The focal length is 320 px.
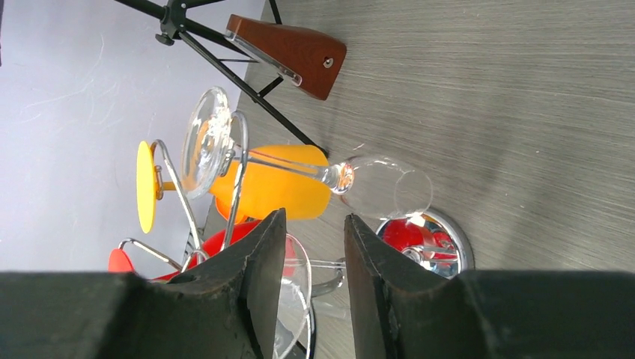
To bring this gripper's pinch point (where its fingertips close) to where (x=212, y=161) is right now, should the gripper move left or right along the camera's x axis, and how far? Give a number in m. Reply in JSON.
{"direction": "left", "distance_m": 0.060}

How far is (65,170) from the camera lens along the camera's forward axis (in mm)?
706

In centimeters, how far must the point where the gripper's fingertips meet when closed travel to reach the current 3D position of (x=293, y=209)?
17.4

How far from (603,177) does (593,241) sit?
66mm

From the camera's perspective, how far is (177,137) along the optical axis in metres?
0.837

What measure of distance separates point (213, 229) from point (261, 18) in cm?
56.5

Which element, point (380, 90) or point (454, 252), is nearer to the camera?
point (454, 252)

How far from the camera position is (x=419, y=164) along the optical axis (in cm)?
46.4

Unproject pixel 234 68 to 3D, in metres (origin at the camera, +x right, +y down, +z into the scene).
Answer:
(-0.226, -0.301, 0.864)

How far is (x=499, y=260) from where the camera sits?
38.0cm

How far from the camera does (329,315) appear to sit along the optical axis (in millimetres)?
553

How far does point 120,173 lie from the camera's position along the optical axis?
780mm

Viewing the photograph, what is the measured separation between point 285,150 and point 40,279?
0.988 ft

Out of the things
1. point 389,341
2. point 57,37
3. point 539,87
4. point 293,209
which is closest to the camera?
point 389,341

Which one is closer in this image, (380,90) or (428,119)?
(428,119)

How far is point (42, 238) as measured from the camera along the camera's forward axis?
723 mm

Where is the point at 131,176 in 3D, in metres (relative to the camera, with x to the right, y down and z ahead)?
(-0.467, -0.009, 0.799)

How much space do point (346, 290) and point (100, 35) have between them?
0.706m

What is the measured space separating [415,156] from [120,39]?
0.664 m

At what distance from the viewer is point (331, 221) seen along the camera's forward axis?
572 mm

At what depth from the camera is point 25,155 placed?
25.75 inches

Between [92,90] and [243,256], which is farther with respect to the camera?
[92,90]

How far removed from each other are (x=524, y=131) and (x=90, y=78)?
0.801 metres

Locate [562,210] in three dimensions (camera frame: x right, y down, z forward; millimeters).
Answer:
(260, 32, 342)

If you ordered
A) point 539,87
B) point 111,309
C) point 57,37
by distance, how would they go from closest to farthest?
point 111,309
point 539,87
point 57,37

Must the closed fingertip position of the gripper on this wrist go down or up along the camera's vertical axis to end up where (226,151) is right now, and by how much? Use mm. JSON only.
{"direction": "up", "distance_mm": 33}

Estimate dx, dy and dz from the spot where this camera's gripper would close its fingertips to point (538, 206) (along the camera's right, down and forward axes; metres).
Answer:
(0.247, 0.012, 0.208)
